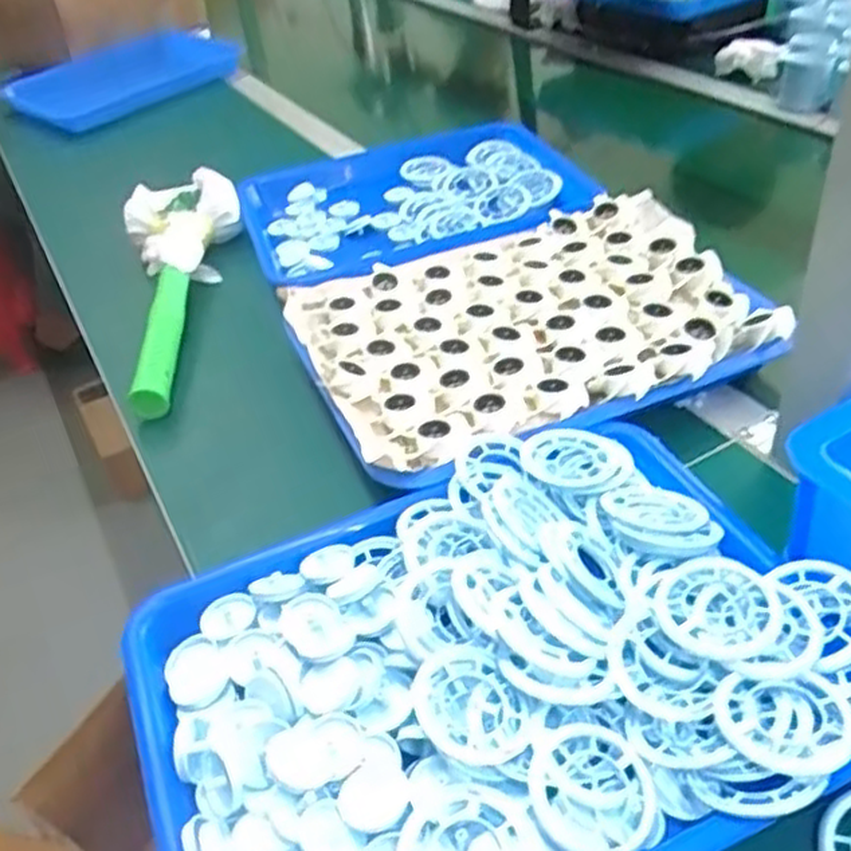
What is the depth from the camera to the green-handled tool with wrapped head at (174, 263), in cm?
76.6
